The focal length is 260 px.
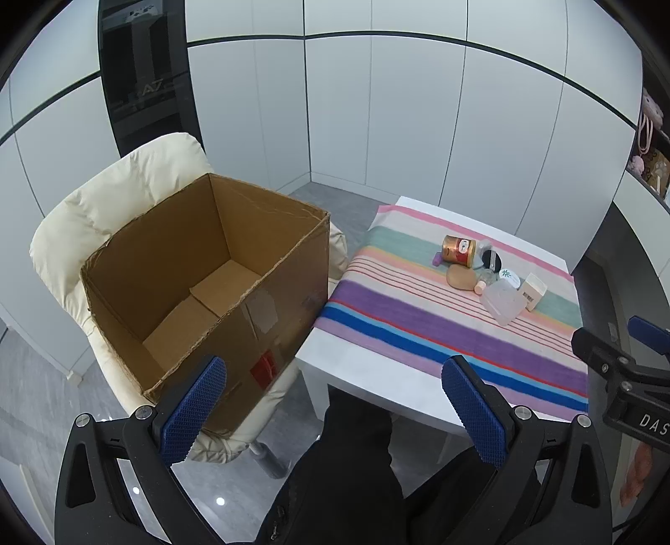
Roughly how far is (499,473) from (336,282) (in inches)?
19.01

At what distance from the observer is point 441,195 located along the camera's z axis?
125.4 cm

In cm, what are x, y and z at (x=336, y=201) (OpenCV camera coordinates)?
(1.7, -50.0, 151.6)

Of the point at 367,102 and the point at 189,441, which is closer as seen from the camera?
the point at 189,441

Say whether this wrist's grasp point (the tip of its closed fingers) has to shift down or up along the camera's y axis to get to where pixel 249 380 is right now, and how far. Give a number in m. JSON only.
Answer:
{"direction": "down", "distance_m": 0.093}

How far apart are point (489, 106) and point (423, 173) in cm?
53.3

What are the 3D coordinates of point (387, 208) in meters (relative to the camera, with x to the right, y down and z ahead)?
(0.144, -0.196, 0.645)

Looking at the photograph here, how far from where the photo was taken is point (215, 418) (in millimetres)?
265

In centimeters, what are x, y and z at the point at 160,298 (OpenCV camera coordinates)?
(-33.0, 3.0, 41.0)

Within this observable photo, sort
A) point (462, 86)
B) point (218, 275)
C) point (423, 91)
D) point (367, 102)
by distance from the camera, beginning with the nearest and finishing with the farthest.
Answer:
point (218, 275) → point (462, 86) → point (423, 91) → point (367, 102)

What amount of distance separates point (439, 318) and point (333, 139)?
1362mm

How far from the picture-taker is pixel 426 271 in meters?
0.479

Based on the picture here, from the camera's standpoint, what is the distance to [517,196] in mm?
979

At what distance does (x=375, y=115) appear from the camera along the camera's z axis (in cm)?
114.0

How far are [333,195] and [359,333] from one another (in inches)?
52.16

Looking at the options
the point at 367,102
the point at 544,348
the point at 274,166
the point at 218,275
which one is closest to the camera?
the point at 544,348

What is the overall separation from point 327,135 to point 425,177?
0.646 meters

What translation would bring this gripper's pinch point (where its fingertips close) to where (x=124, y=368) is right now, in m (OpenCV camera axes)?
(-0.183, 0.040, 0.030)

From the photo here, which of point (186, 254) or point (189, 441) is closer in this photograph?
point (189, 441)

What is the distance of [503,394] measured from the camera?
0.306 meters

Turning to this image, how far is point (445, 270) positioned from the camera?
0.482 metres

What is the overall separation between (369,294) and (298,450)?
0.539m

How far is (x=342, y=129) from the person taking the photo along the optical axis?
4.291 ft

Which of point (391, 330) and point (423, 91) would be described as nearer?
point (391, 330)

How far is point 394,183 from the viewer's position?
1373mm

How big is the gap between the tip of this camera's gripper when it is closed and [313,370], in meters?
0.259

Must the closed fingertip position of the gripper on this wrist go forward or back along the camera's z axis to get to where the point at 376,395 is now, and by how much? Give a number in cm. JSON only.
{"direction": "forward", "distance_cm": 19.8}
